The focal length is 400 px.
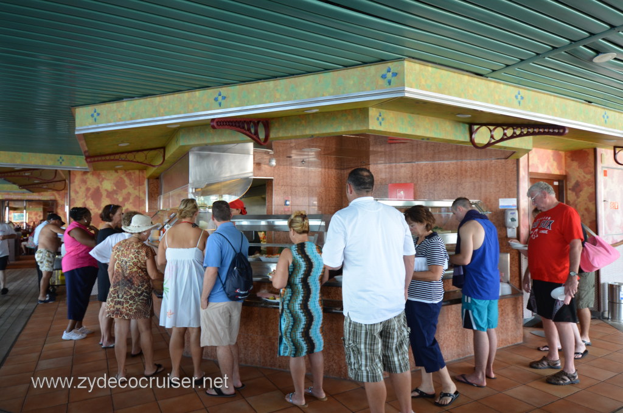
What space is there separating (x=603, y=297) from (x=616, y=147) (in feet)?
7.86

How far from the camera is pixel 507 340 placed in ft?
14.9

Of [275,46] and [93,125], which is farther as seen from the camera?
[93,125]

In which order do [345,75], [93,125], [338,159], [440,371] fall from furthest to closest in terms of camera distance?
[338,159] → [93,125] → [345,75] → [440,371]

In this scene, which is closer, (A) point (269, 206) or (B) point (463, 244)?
(B) point (463, 244)

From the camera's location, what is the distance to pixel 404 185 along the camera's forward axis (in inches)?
283

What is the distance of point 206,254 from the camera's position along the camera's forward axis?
321cm

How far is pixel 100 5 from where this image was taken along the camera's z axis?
249 centimetres

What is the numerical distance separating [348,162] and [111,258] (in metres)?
5.04

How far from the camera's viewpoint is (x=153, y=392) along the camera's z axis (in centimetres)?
338

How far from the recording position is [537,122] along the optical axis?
14.8ft

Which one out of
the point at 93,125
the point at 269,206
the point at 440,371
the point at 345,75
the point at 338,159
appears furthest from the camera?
the point at 269,206

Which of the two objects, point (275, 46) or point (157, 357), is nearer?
point (275, 46)

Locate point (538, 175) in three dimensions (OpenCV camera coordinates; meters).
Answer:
(3.71, -0.51, 6.61)

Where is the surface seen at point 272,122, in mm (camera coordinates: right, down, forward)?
(-454, -984, 4754)

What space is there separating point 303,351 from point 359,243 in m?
1.18

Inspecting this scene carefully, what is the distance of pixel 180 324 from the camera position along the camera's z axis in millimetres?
3445

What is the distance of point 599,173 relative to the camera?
659 cm

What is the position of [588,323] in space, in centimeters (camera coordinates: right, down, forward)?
(314, 133, 457)

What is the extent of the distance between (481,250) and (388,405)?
58.8 inches

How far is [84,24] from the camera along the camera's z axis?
9.04ft

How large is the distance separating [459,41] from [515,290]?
2865mm

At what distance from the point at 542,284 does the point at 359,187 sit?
2.42 m
